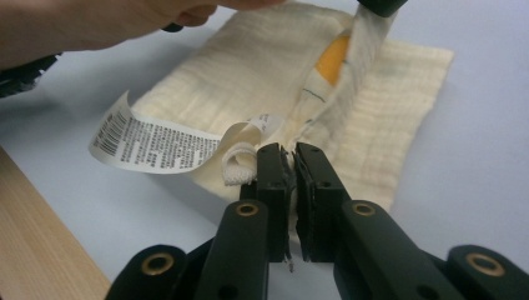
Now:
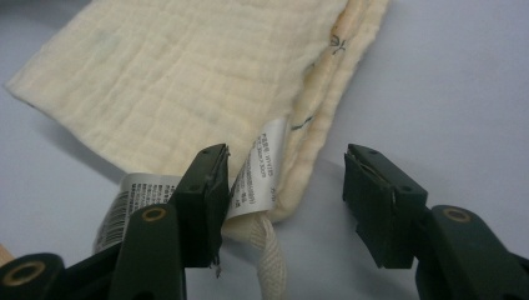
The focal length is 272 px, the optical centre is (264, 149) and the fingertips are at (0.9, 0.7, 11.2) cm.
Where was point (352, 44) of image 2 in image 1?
[411, 110]
